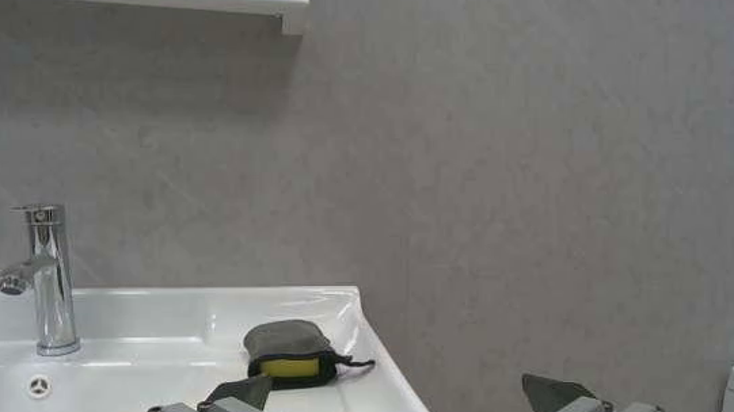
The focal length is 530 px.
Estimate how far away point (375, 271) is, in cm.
82.6
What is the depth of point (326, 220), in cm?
80.1
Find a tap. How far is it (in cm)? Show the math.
Pixel: (45, 271)
Edge pixels: (25, 206), (42, 355)
Span in pixels = √((42 − 25)² + (355 − 206)²) = 150 px
Real span ≈ 19.3 cm
Distance = focal length × real span / span in pixels = 530 × 19.3 / 150 = 68.2 cm
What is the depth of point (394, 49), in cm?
78.4
